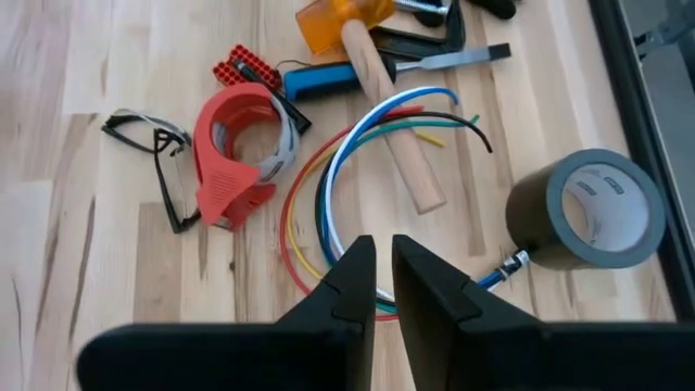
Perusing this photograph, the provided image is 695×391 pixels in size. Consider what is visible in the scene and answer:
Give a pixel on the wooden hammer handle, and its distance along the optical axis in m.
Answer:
[411,167], 0.307 m

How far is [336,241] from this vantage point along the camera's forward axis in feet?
1.127

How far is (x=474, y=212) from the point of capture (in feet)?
1.219

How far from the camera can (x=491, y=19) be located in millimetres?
432

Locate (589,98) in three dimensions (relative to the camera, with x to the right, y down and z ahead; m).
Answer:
(0.290, -0.113, 0.413)

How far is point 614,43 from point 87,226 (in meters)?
0.629

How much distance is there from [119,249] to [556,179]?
41.7 centimetres

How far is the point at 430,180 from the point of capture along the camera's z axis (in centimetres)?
30.1

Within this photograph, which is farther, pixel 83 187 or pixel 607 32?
pixel 607 32

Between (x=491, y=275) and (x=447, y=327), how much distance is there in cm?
31.0

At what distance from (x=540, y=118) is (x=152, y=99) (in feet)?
1.442

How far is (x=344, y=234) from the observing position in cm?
36.0

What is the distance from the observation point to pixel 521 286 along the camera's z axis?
35.6 cm

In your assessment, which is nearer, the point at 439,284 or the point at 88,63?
the point at 439,284

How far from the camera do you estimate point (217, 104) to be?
0.323 meters

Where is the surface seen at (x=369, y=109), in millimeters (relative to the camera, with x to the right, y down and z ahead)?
(28, -95, 394)

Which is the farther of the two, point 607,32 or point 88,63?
point 607,32

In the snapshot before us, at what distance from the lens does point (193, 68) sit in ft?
1.300
